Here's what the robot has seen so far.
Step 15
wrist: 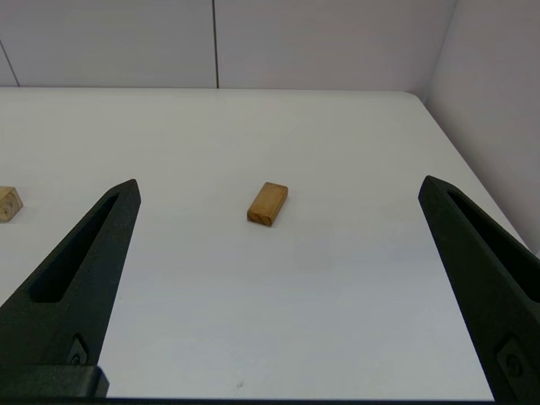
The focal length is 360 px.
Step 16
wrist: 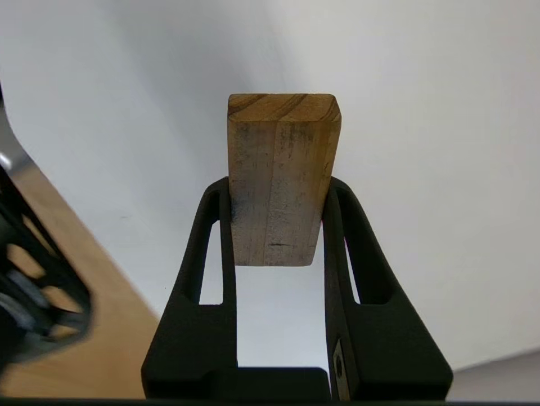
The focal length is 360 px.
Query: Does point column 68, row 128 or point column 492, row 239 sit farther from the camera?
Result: Point column 492, row 239, it's more distant.
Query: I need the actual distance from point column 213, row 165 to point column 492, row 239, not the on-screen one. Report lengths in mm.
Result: Roughly 269 mm in a straight line.
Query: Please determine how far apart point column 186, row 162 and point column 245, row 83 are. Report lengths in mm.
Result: My estimate is 79 mm.
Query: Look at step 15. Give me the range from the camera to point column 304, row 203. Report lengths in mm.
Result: Depth: 409 mm.
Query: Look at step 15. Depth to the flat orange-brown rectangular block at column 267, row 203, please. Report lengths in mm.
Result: Close to 378 mm.
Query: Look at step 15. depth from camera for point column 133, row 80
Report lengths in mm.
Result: I'd estimate 626 mm.
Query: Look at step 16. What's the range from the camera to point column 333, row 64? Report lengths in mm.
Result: The camera is 277 mm from point column 333, row 64.
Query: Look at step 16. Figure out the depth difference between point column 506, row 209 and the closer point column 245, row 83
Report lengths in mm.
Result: About 67 mm further away.
